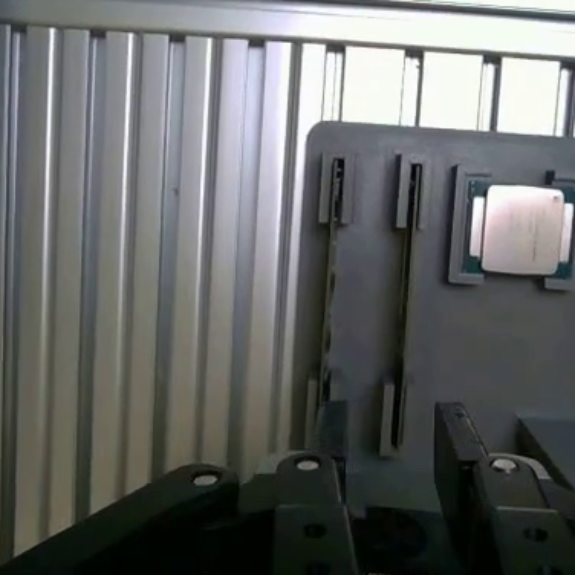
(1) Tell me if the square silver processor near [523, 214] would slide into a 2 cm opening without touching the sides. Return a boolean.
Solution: False
